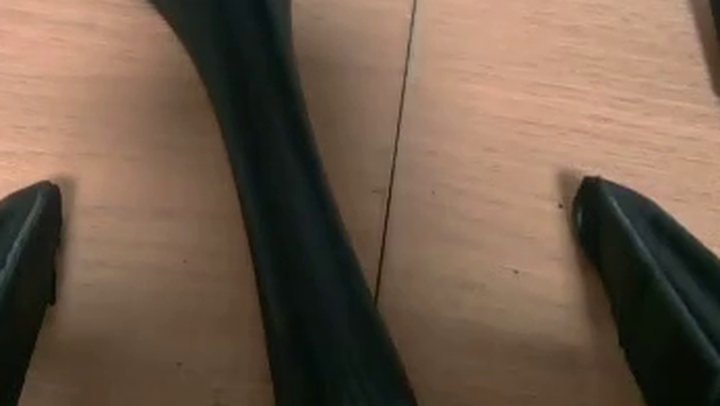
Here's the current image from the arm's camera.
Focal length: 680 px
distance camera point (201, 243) 14.0 centimetres.
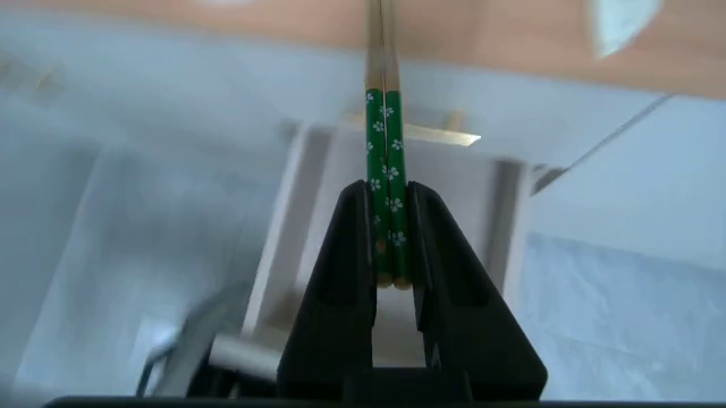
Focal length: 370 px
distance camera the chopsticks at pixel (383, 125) 15.8 centimetres.
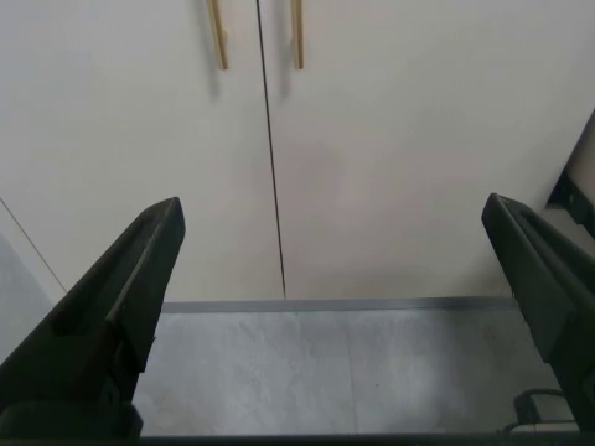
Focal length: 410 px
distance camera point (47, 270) 68.0 centimetres.
